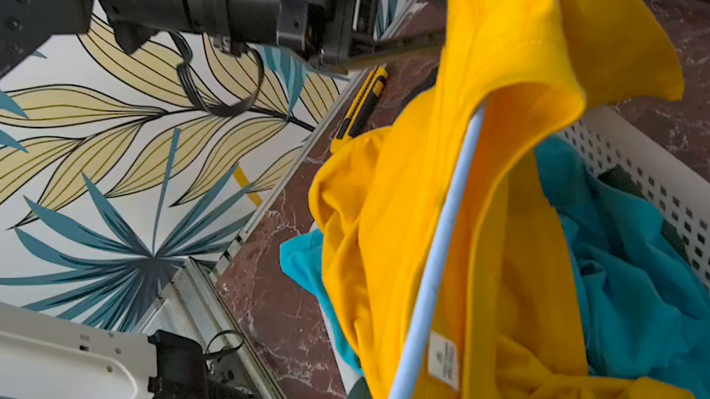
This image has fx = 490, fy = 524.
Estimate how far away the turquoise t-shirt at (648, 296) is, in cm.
30.6
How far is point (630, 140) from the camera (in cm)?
32.9
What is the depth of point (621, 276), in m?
0.307
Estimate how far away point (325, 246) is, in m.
0.422
